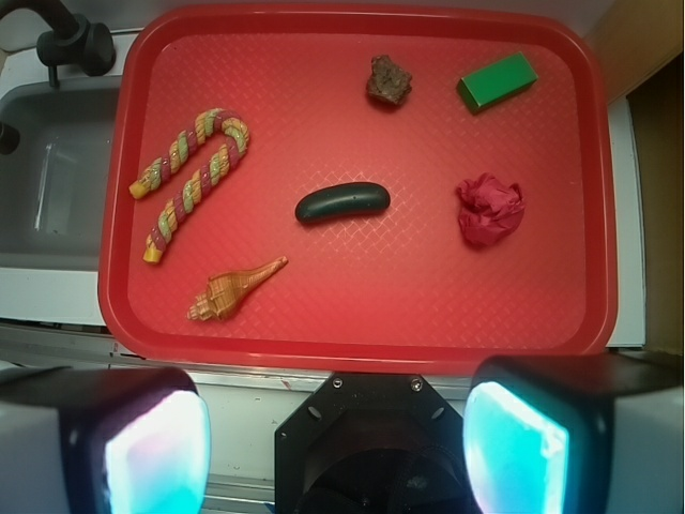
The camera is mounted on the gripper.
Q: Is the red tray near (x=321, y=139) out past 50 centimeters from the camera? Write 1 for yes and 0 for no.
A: 0
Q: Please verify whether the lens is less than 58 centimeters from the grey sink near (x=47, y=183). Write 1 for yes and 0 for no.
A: 1
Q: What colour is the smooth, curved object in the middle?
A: It is a very dark green, almost black.
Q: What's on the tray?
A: There is a candy cane, a seashell, a dark curved object, a brown rough lump, a green block and a crumpled pinkish-red ball.
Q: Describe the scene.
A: A red tray holds six small objects, including a striped candy cane, a seashell and a green block. A grey sink with a dark tap is on the left, and two gripper fingers show at the bottom edge.
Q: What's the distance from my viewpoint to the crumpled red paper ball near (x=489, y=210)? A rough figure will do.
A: approx. 25 centimeters
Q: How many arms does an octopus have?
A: Eight arms.
